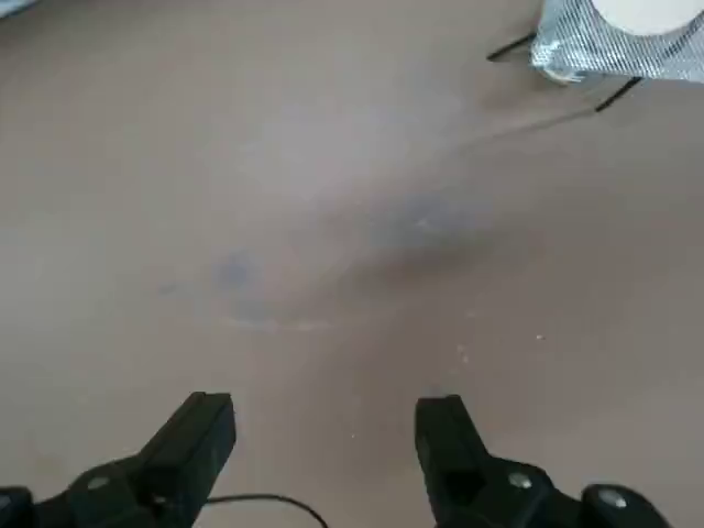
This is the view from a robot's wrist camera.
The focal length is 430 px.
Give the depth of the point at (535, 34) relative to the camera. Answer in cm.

38.9 centimetres

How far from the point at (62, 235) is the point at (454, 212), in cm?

42.8 centimetres

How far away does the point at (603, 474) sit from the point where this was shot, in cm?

49.1 centimetres

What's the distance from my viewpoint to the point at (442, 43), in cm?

39.8 centimetres

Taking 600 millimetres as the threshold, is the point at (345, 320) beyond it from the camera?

no

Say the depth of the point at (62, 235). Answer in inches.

18.4 inches

